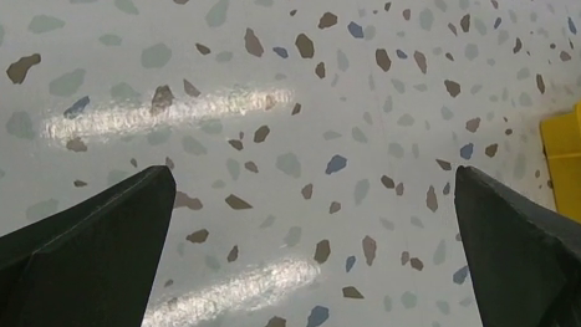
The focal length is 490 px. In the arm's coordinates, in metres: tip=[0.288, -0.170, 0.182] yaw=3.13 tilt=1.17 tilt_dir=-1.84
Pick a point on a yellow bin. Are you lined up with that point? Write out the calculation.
Yellow bin: at (574, 159)
Where the gripper would land if it went straight down: (178, 199)
Error right in the picture ≈ 0.352 m
Error up in the picture ≈ 0.042 m
Picture right, in the arm's axes = (cos(yaw), sin(yaw)) = (cos(3.13), sin(3.13)) = (-1.000, 0.012)
Picture up, in the arm's axes = (-sin(yaw), cos(yaw)) = (-0.012, -1.000)
Move = error right × picture right + error up × picture up = 0.352 × (-1.000, 0.012) + 0.042 × (-0.012, -1.000) = (-0.353, -0.038) m
Goal = tip + move = (0.288, -0.170) + (-0.353, -0.038) = (-0.065, -0.208) m
Length of the move = √((-0.353)² + (-0.038)²) = 0.355 m
Lined up (within 0.02 m)? 0.355 ≥ 0.02, so no
